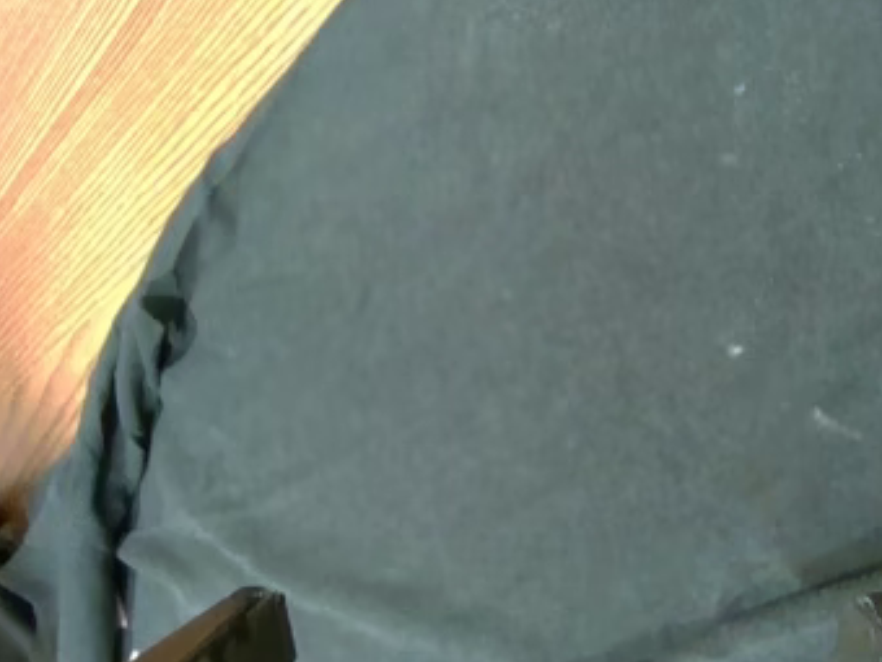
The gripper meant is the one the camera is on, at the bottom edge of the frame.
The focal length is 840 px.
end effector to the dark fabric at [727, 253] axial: 13cm
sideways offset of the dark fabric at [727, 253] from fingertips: right: 4cm
